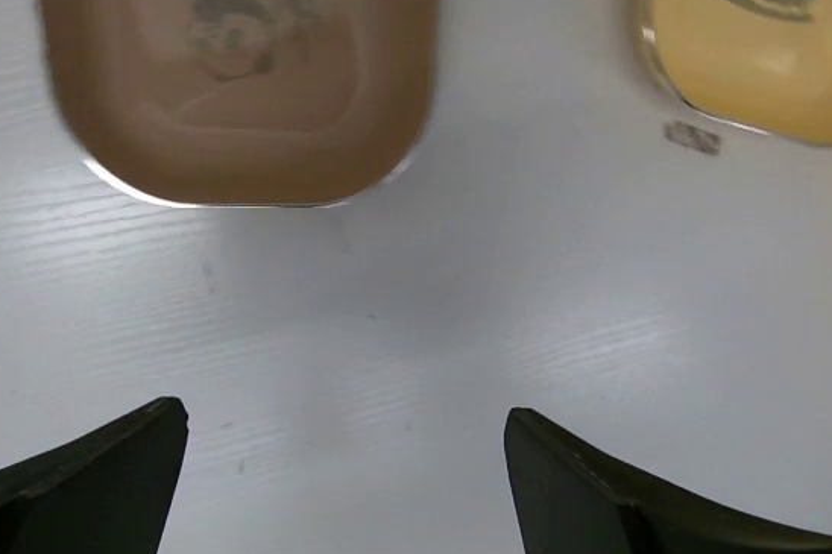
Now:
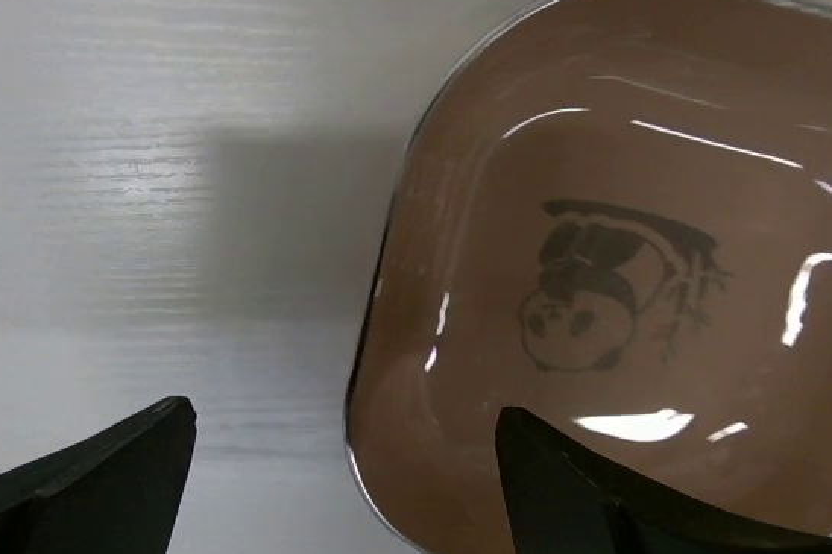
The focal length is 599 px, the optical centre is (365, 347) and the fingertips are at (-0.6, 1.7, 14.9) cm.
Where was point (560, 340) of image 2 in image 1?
[227, 54]
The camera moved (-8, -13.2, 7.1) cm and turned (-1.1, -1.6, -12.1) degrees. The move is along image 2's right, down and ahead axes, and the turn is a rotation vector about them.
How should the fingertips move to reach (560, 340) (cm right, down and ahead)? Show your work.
Same point in image 1: (227, 54)
Lens distortion: small
Corrected for the turn = (227, 54) rotated by (1.1, 1.6, 12.1) degrees = (309, 20)
Disparity in y = 20 - 340 = -320 px
Pixels from centre = 20 - 347 = -327 px
Depth = (focal length * move down - pixels from centre * move ahead) / disparity = (599 * (-13.2) - (-327) * 7.1) / (-320) = (-7906.8 - (-2321.7)) / (-320) = -5585.1 / (-320) = 17.5 cm
Right of the camera = (x - centre x) * depth / focal length = (560 - 365) * 17.5 / 599 = 5.7 cm
Down from the camera = (y - centre y) * depth / focal length = (340 - 347) * 17.5 / 599 = -0.2 cm
From the fingertips = (right, down, depth) - fingertips = (5.7, -0.2, 17.5) - (-0.6, 1.7, 14.9) = (6.3, -1.9, 2.6) cm
Is that point where the fingertips would close? no
